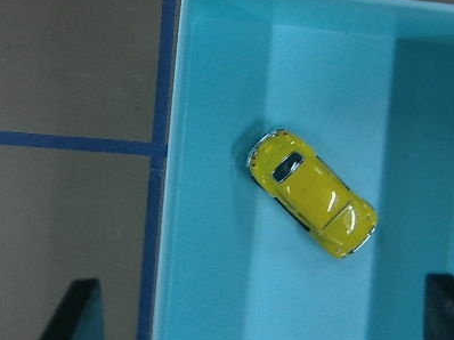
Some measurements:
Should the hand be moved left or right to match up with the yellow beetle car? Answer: right
